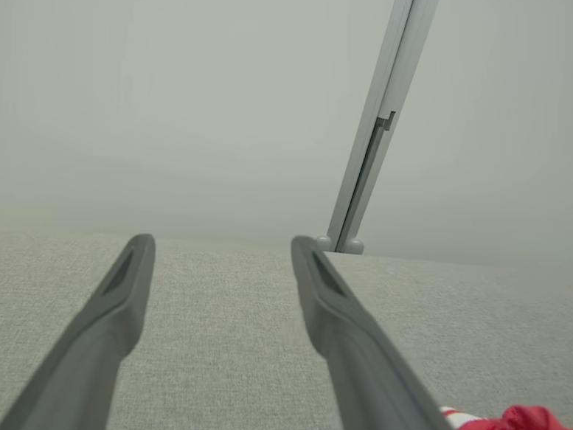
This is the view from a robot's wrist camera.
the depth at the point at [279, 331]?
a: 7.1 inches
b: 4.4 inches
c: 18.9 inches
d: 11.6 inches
d: 11.6 inches
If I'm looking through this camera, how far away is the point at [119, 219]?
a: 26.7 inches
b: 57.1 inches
a: 26.7 inches
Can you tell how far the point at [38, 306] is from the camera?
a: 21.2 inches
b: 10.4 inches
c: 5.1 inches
b: 10.4 inches
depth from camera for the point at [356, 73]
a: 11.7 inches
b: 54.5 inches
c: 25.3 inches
c: 25.3 inches
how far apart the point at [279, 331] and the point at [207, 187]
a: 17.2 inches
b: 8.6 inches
a: 17.2 inches
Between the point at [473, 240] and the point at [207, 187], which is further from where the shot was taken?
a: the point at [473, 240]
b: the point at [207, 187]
a: the point at [473, 240]
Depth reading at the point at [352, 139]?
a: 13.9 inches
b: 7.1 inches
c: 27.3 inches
c: 27.3 inches
